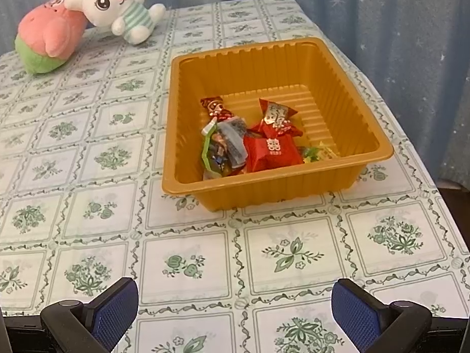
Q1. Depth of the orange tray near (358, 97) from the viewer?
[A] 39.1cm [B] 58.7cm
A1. A

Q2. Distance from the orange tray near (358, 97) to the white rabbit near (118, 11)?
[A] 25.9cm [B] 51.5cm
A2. B

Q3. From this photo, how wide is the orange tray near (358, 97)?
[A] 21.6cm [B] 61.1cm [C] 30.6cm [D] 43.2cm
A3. A

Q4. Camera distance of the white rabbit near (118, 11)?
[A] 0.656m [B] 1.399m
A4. A

